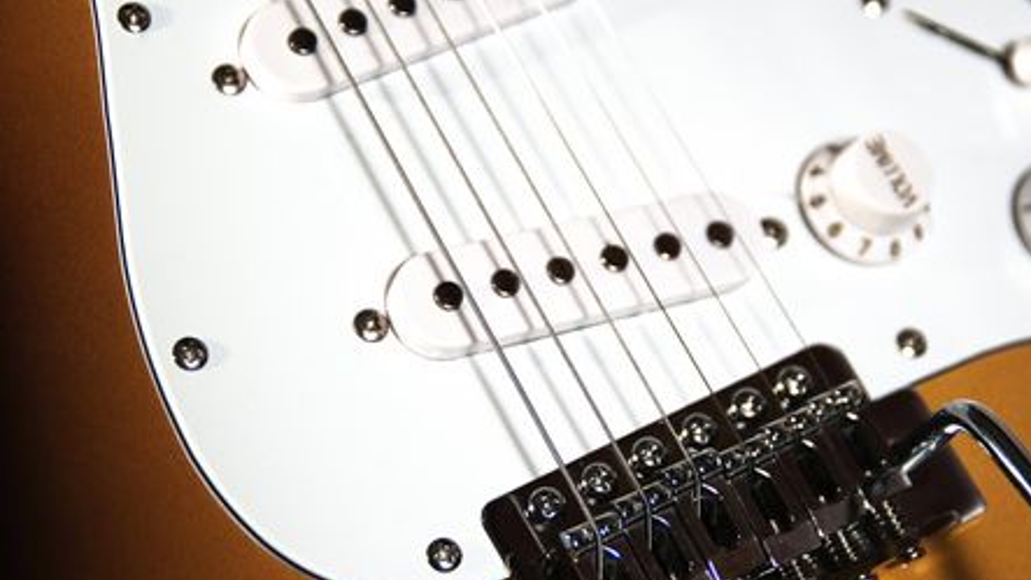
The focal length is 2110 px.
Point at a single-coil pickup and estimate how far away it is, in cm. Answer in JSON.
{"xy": [573, 273], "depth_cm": 37.5}
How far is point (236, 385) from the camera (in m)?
0.36
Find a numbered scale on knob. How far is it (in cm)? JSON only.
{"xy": [866, 196], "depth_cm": 38.9}
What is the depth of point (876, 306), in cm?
39.5
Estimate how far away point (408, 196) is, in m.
0.38
